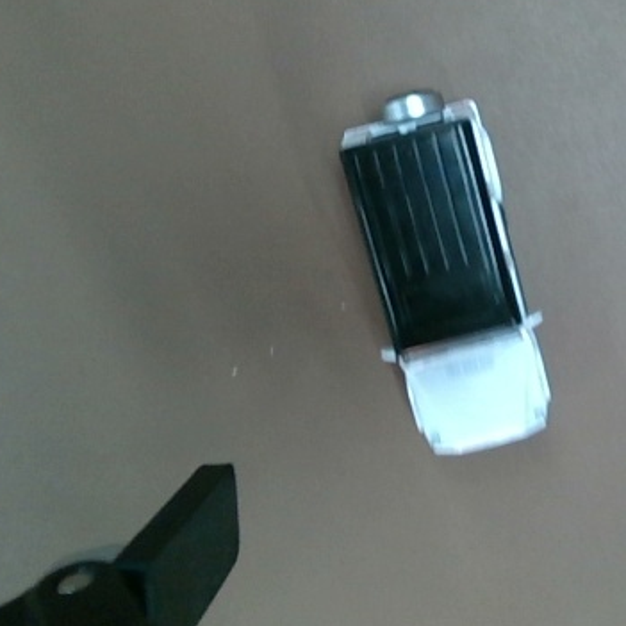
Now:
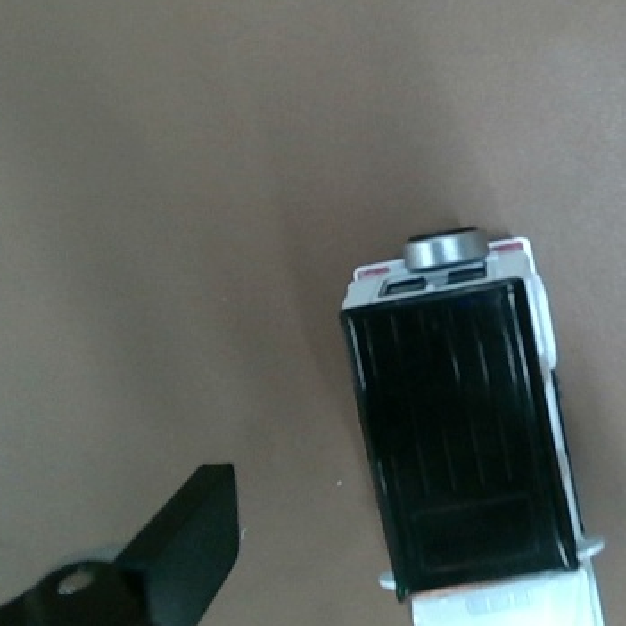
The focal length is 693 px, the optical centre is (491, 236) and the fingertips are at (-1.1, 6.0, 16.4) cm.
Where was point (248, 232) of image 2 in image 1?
[255, 114]
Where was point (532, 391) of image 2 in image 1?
[481, 200]
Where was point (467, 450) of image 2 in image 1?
[435, 244]
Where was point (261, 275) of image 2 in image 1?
[268, 147]
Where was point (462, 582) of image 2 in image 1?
[440, 338]
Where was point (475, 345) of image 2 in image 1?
[438, 168]
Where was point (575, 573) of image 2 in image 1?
[519, 330]
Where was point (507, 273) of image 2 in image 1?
[458, 117]
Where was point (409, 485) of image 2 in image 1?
[395, 272]
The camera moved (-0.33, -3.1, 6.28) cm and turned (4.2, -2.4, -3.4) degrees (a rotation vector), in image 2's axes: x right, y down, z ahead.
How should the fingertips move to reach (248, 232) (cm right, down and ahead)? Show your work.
Same point in image 1: (255, 114)
Lens distortion: small
Without the rotation = (255, 114) rotated by (-4.2, 2.4, 3.4) degrees = (295, 154)
Parallax in y = 154 − 232 = -78 px
Pixels from centre = 154 − 236 = -82 px
Depth = (focal length × move down − pixels from centre × move ahead) / parallax = (693 × (-3.1) − (-82) × 6.28) / (-78) = (-2148.3 − (-514.96)) / (-78) = -1633.34 / (-78) = 20.9 cm
Right of the camera = (x − centre x) × depth / focal length = (248 − 491) × 20.9 / 693 = -7.3 cm
Down from the camera = (y − centre y) × depth / focal length = (232 − 236) × 20.9 / 693 = -0.1 cm
From the fingertips = (right, down, depth) − fingertips = (-7.3, -0.1, 20.9) − (-1.1, 6.0, 16.4) = (-6.2, -6.1, 4.5) cm
Between the fingers? no
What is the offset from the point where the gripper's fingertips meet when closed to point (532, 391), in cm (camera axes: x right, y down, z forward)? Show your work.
Same point in image 1: (481, 200)
Lens distortion: small
Without the rotation = (481, 200) rotated by (-4.2, 2.4, 3.4) degrees = (511, 251)
Parallax in y = 251 − 391 = -140 px
Pixels from centre = 251 − 236 = 15 px
Depth = (focal length × move down − pixels from centre × move ahead) / parallax = (693 × (-3.1) − 15 × 6.28) / (-140) = (-2148.3 − 94.2) / (-140) = -2242.5 / (-140) = 16.0 cm
Right of the camera = (x − centre x) × depth / focal length = (532 − 491) × 16.0 / 693 = 0.9 cm
Down from the camera = (y − centre y) × depth / focal length = (391 − 236) × 16.0 / 693 = 3.6 cm
From the fingertips = (right, down, depth) − fingertips = (0.9, 3.6, 16.0) − (-1.1, 6.0, 16.4) = (2.0, -2.4, -0.4) cm
Between the fingers? no
